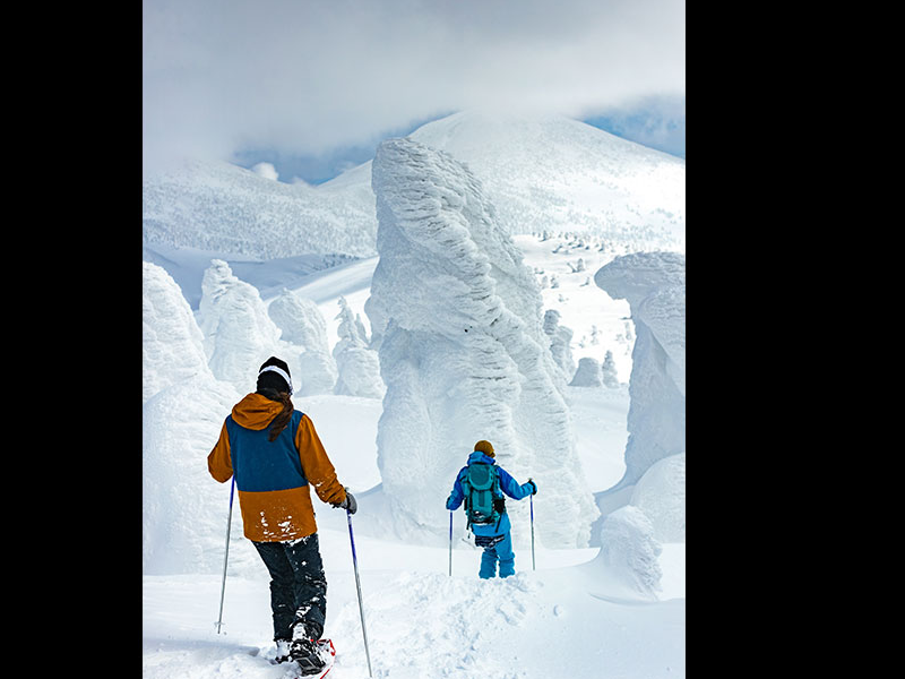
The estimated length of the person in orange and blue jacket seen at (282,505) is 1.69m.
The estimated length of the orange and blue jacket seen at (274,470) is 0.81m.
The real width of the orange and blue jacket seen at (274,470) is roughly 0.52m.
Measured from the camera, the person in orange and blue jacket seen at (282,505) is 4.56m away.
